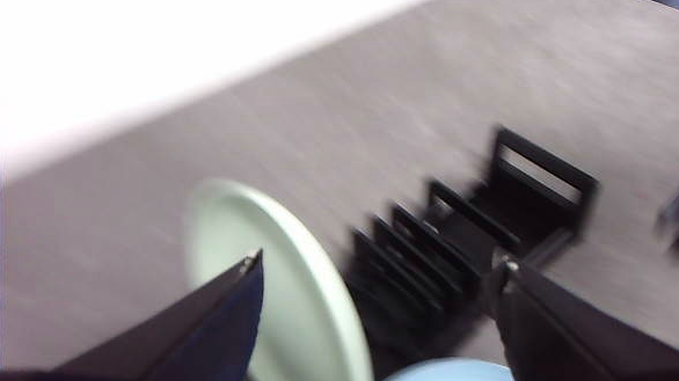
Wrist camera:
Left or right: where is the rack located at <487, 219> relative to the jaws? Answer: right
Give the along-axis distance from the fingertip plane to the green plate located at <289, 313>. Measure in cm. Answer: 20.5 centimeters
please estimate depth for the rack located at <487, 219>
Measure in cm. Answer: 47.2 centimeters
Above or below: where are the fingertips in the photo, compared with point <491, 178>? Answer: below
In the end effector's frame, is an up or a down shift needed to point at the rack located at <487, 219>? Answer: down
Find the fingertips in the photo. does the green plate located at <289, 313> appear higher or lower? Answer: lower
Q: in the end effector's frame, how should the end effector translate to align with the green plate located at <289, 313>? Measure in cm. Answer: left: 6.5 centimeters / down: 16.6 centimeters
